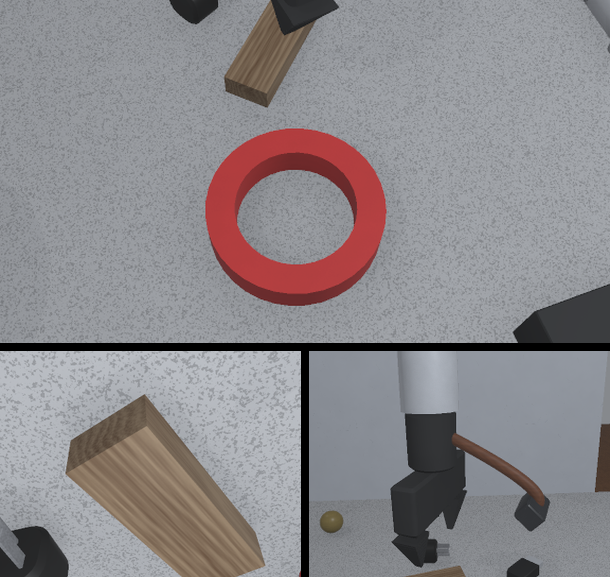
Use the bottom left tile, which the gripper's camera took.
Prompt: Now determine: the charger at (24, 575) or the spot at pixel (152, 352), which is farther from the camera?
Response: the charger at (24, 575)

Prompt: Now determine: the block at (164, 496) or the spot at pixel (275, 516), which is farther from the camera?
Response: the spot at pixel (275, 516)

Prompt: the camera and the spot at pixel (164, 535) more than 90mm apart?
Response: yes

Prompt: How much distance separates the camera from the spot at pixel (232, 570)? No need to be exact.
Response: roughly 0.17m

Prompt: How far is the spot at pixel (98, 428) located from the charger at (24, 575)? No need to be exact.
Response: roughly 0.06m

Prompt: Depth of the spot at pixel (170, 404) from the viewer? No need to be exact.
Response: roughly 0.14m

